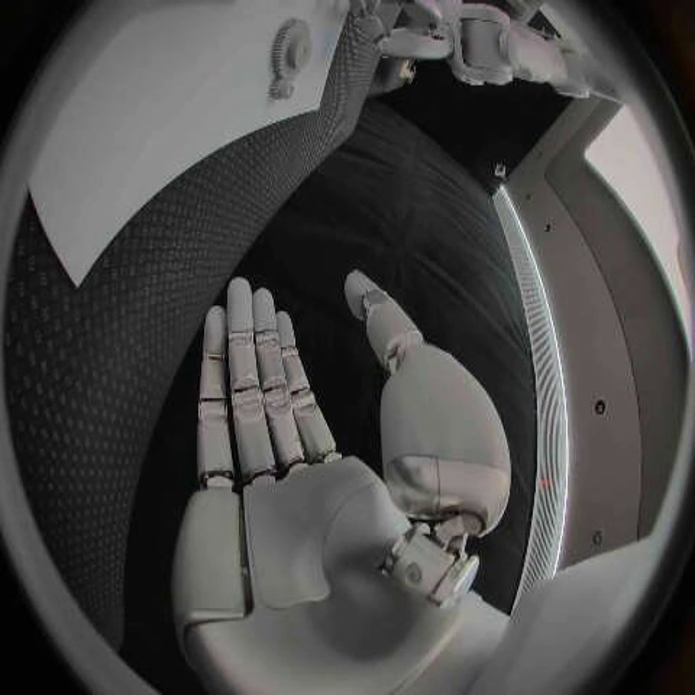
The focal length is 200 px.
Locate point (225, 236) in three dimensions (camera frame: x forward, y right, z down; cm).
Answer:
(20.0, -14.6, -10.9)

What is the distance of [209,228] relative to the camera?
164 millimetres

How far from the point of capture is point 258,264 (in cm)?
28.6

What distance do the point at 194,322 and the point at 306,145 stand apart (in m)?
0.307

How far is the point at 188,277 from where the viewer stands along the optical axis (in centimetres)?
16.4

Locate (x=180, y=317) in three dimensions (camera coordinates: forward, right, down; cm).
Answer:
(17.1, -18.1, -2.6)

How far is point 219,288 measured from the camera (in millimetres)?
237

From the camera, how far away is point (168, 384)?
179mm

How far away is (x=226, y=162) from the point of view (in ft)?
0.458

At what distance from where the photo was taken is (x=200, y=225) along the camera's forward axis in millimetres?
150

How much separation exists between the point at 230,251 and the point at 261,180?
0.089 meters

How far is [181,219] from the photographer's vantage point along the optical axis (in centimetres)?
12.2

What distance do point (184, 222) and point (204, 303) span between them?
0.338 feet

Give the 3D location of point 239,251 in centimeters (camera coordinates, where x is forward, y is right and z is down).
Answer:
(25.0, -15.3, -11.3)

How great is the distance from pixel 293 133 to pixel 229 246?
0.170 metres

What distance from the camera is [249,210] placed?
22.6 centimetres

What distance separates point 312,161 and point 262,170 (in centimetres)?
19.8

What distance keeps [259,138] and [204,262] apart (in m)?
0.134
